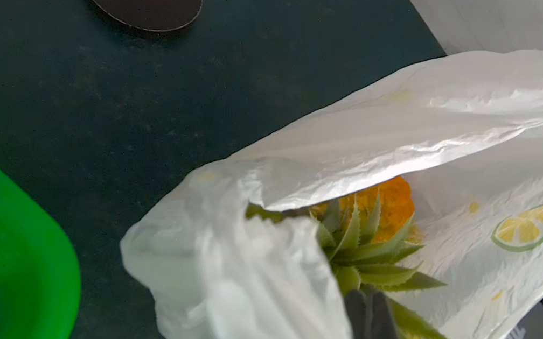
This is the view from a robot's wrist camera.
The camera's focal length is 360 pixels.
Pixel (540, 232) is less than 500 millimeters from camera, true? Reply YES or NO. YES
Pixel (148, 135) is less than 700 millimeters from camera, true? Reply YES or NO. YES
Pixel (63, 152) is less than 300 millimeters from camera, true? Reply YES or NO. NO
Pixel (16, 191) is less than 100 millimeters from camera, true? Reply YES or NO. NO
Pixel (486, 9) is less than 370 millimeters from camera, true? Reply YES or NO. NO
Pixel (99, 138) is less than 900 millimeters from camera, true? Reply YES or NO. YES
